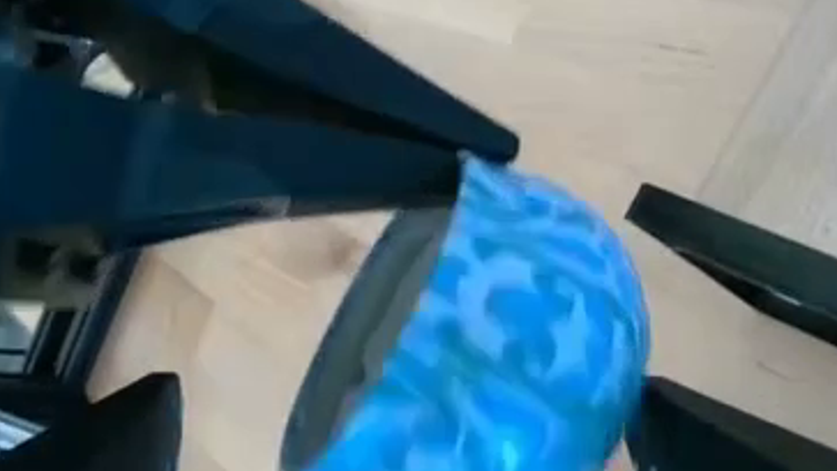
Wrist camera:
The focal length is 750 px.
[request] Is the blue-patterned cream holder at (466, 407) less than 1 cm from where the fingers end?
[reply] no
